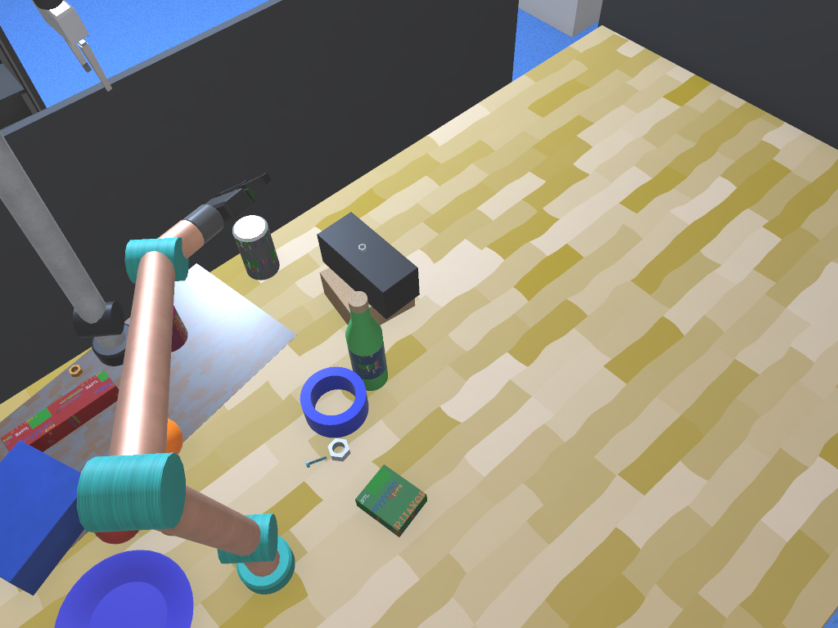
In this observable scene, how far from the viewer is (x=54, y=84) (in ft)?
9.57

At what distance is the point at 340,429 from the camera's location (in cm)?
118.5

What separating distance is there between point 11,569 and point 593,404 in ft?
3.04

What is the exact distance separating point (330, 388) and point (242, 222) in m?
0.35

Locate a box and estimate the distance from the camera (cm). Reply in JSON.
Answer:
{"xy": [35, 515], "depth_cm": 107.0}

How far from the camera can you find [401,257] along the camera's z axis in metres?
1.24

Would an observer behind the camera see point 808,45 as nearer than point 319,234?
No

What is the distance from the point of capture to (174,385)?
1276 millimetres

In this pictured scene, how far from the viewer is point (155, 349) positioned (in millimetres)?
771

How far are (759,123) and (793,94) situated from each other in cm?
8.9

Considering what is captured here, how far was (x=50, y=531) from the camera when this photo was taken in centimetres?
105.6

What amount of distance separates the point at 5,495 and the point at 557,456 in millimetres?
861

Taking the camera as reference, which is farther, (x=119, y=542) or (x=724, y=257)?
(x=724, y=257)

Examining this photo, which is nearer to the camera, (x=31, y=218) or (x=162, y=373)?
(x=162, y=373)

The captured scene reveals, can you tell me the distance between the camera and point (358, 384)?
3.967 feet

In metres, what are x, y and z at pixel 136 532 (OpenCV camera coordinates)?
(-0.433, 0.335, 1.096)

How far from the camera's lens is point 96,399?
122.2 centimetres

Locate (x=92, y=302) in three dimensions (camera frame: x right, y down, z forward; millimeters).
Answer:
(-541, -20, 1186)
